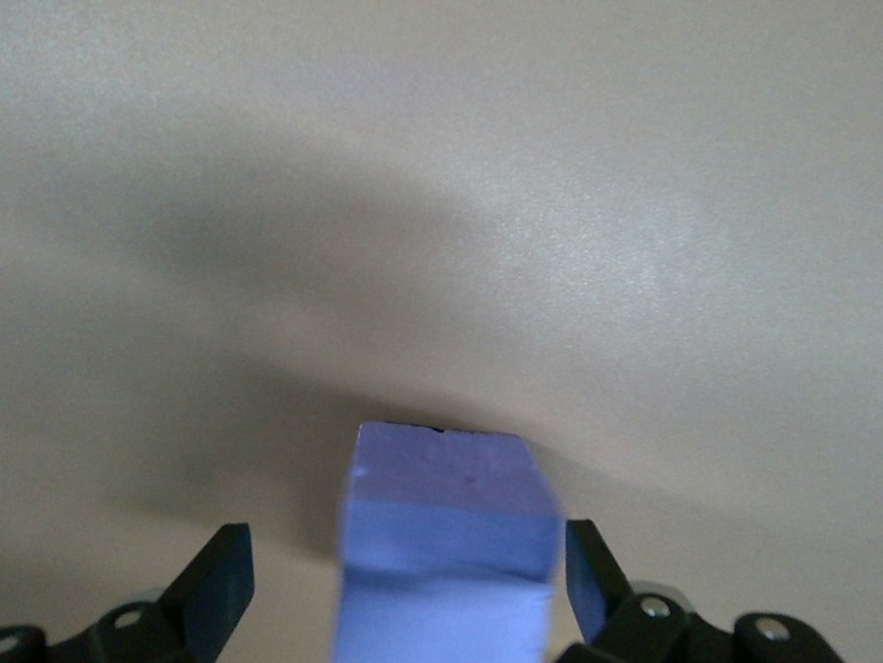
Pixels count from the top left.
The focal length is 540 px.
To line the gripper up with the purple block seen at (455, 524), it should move 1.3 cm right and 1.4 cm up.
